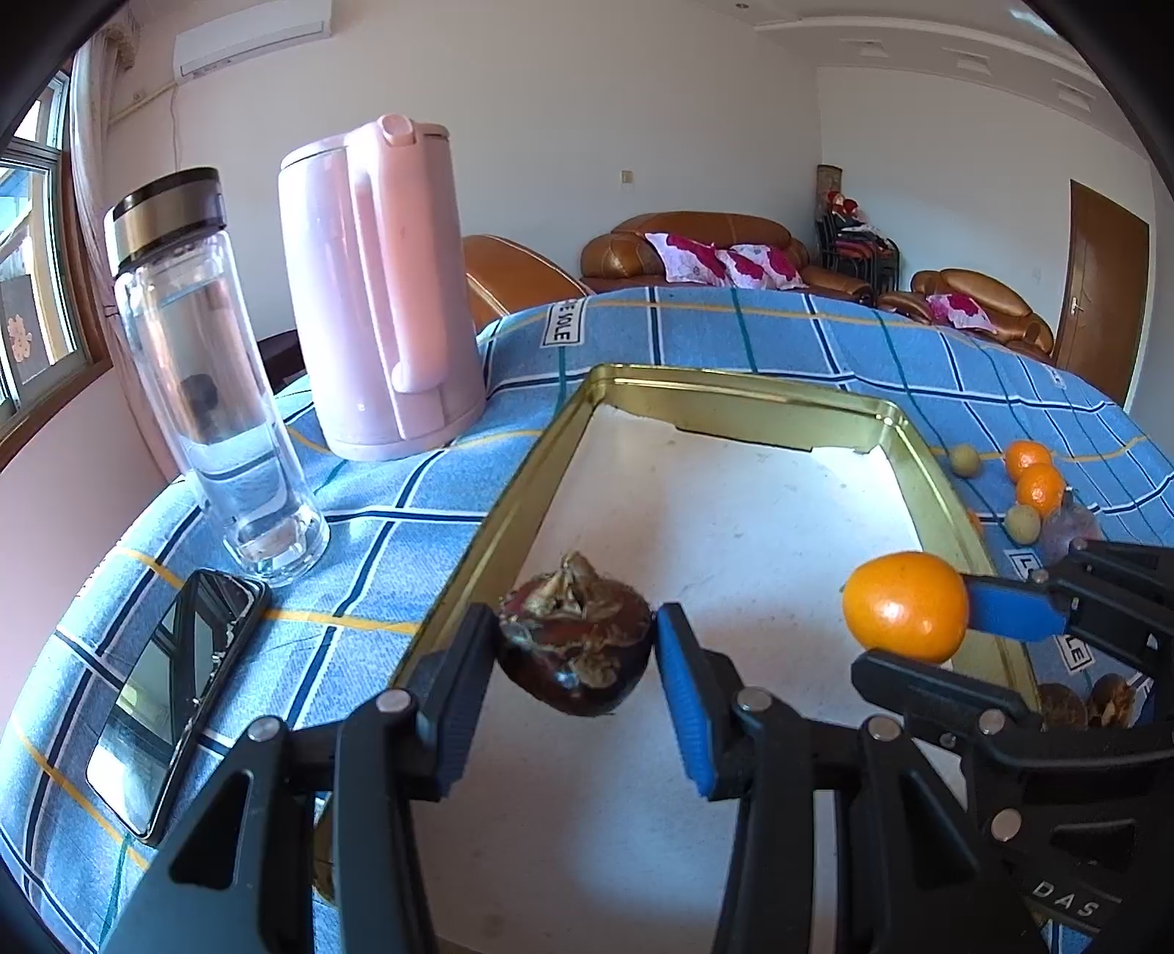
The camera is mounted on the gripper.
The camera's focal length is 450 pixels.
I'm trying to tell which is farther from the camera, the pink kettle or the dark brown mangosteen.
The pink kettle is deeper.

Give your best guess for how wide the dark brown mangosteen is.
4.0 centimeters or so.

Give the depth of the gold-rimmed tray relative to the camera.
It's roughly 16.8 centimeters from the lens.

